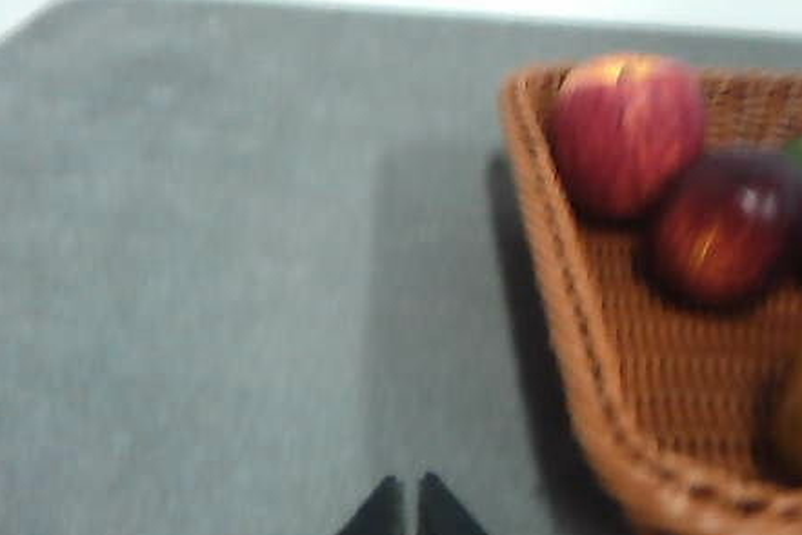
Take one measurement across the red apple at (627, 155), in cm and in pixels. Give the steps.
Actual size ≈ 7.4 cm
Opposite edges: (627, 55), (627, 219)
Size in the image = 219 - 55 = 164 px
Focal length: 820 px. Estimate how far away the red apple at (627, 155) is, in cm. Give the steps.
Depth = focal length × actual size / size in the image = 820 × 7.4 / 164 = 37.0 cm
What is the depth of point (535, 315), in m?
0.344
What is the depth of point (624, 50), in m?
0.645
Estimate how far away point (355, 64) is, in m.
0.580
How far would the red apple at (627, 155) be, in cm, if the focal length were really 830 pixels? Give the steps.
Depth = focal length × actual size / size in the image = 830 × 7.4 / 164 = 37.5 cm
